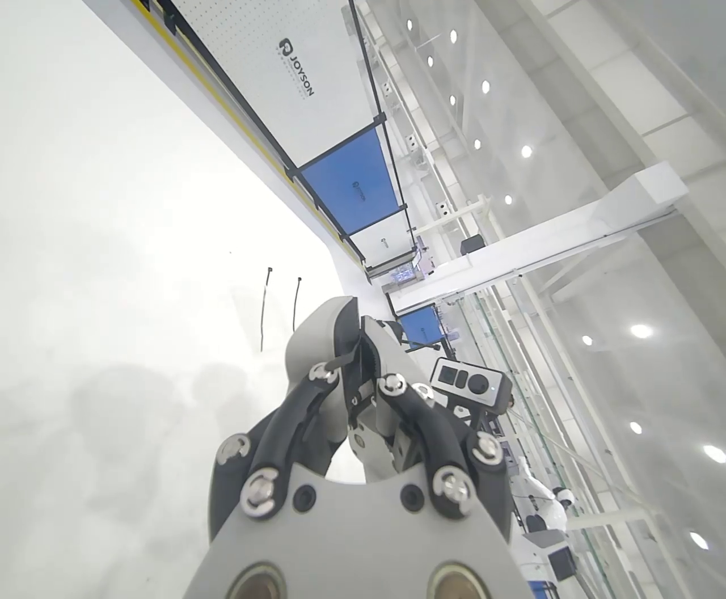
checking depth order, the point at (x=391, y=273) or the point at (x=192, y=550) nearer the camera? The point at (x=192, y=550)
checking depth order, the point at (x=429, y=112) or the point at (x=516, y=182) nearer the camera? The point at (x=516, y=182)
checking depth order, the point at (x=448, y=233) or the point at (x=161, y=225) nearer the camera? The point at (x=161, y=225)
Using depth, how far is the point at (x=391, y=273) from the point at (x=52, y=380)? Round it. 3.6 meters
Between the point at (x=429, y=112) and the point at (x=192, y=550), how far is it? Round it. 6.0 meters
